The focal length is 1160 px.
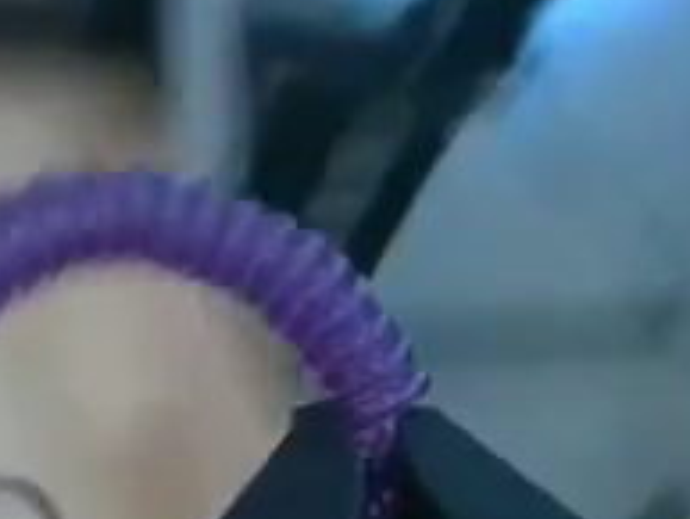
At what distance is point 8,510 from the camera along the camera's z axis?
1.283 ft

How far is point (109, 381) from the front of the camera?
0.451 meters

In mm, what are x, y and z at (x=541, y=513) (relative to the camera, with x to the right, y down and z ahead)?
(14, 18, 83)

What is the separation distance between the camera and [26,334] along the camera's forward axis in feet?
1.482

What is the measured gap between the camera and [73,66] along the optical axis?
1.963ft

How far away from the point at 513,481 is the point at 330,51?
611mm

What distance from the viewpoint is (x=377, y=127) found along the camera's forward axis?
73.3 centimetres

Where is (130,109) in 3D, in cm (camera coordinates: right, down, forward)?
(-11.1, -7.7, 58.8)

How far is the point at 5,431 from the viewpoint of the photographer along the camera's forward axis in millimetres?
415

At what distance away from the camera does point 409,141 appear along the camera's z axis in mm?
756

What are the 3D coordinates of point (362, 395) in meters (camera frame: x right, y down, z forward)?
(0.001, 0.012, 0.105)

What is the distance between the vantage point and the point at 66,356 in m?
0.452

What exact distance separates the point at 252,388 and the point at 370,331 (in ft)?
1.234

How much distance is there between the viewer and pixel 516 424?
1.871 metres
